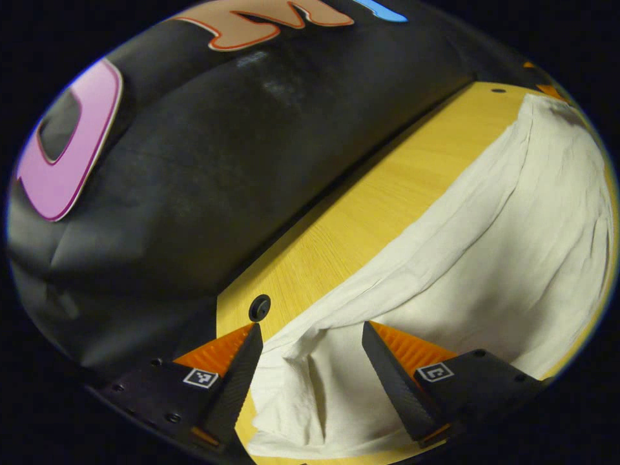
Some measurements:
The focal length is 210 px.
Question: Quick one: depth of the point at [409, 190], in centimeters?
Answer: 28.1 cm

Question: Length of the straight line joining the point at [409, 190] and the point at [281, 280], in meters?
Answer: 0.261 m

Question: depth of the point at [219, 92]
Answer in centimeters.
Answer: 19.5 cm

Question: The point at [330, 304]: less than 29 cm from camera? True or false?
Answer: True

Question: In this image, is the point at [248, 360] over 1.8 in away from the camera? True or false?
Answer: True

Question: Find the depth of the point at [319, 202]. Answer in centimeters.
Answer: 42.7 cm

